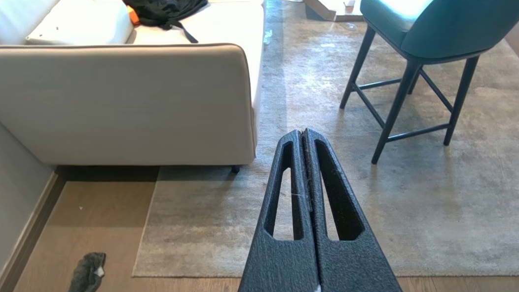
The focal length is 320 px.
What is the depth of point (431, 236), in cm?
120.7
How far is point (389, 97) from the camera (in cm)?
166.7
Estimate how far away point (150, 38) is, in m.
1.28
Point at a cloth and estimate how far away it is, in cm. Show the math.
Pixel: (86, 278)
Opposite edges: (72, 274), (100, 285)
Span in the image = √((100 − 72)² + (285 − 274)²) = 30 px
Real span ≈ 11.2 cm
Depth = focal length × real span ÷ span in the image = 320 × 11.2 ÷ 30 = 119.5 cm
